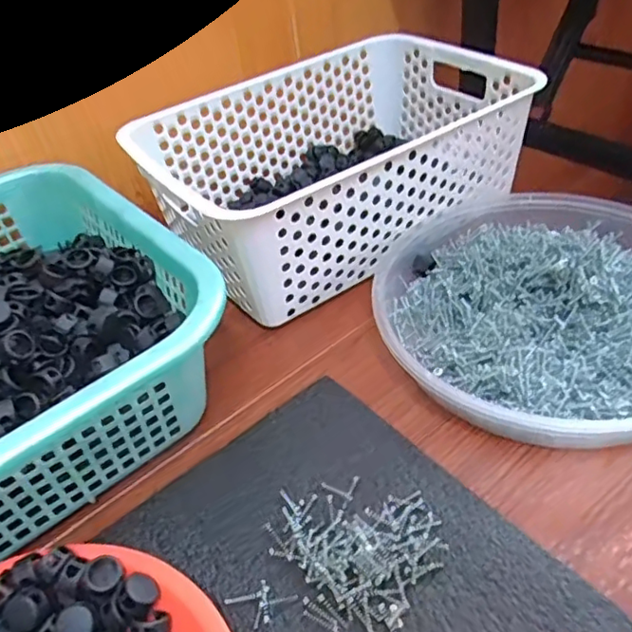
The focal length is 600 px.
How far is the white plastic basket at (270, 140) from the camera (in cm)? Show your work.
Edges: (199, 248), (534, 67)
Physical span: about 33.0 cm
Span in the image = sqrt((534 - 199)^2 + (248 - 67)^2) = 381 px
Depth = focal length * physical span / span in the image = 600 * 33.0 / 381 = 52.0 cm
